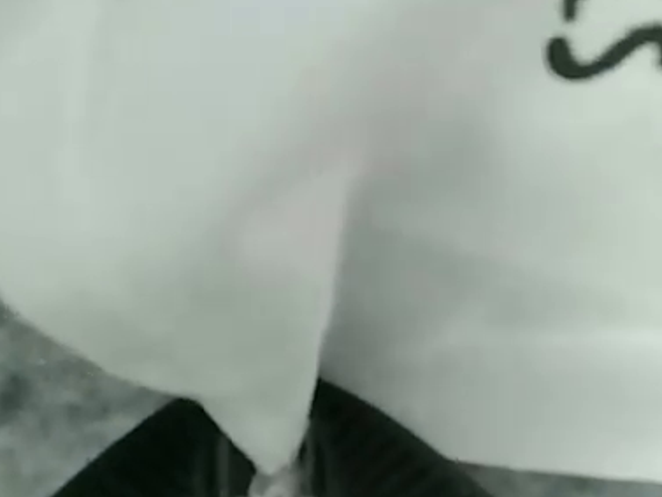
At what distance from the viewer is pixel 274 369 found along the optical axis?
0.449 feet

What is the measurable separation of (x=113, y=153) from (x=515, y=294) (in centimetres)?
7.0

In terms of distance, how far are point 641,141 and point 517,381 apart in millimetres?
48

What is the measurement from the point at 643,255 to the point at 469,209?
3.1 cm

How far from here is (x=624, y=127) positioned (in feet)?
0.401

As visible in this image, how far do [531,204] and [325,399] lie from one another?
0.051 m

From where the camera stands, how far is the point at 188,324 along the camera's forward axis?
12.8 centimetres

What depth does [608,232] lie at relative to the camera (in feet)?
0.427

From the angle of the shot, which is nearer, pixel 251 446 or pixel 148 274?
pixel 148 274

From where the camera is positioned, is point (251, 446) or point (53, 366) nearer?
point (53, 366)

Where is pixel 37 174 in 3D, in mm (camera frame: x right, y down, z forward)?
(-42, -11, 114)

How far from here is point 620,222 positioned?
0.425ft

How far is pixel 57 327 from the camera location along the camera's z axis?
0.117 meters

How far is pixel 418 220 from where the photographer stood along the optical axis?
127mm

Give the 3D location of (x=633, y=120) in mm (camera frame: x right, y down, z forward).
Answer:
(46, -19, 122)

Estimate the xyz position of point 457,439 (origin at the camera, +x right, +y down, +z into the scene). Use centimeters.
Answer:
(2.4, 3.6, 15.0)

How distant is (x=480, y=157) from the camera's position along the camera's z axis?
12.2 centimetres

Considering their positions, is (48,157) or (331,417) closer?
(48,157)

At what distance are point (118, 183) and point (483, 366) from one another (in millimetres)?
72

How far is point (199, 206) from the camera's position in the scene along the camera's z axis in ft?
0.382
